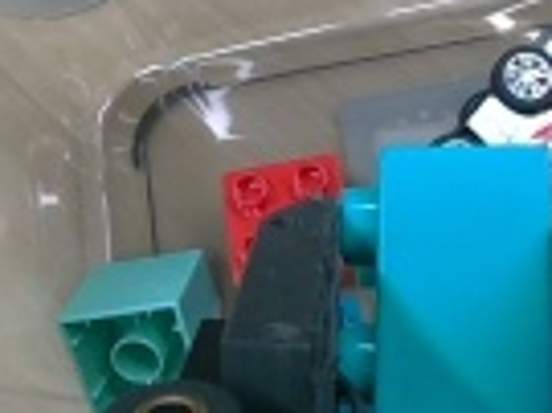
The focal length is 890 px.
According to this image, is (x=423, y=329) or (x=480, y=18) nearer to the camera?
(x=423, y=329)

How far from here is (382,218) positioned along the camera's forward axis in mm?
95

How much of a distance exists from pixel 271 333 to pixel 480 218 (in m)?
0.031

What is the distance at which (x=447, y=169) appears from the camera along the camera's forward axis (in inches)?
3.82

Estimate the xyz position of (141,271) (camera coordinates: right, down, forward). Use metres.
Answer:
(-0.035, 0.017, 0.240)

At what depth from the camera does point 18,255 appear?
0.268 meters

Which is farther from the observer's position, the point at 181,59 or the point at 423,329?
the point at 181,59

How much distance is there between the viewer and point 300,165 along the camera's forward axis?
235 mm

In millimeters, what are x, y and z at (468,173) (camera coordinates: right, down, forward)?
(21, -4, 96)

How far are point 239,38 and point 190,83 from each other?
0.021m

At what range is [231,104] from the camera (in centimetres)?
27.2

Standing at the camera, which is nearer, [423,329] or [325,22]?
[423,329]

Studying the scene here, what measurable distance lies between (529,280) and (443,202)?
12mm

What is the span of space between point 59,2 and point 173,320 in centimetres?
12.2

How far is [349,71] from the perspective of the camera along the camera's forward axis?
0.269 meters

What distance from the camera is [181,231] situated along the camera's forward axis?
0.860 feet

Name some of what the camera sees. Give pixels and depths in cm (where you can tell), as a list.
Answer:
- teal block (468,280): 9.2 cm
- small white toy car (549,92): 20.8 cm
- red brick (288,190)
- teal cube (136,333): 22.2 cm

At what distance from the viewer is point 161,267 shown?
0.782 feet
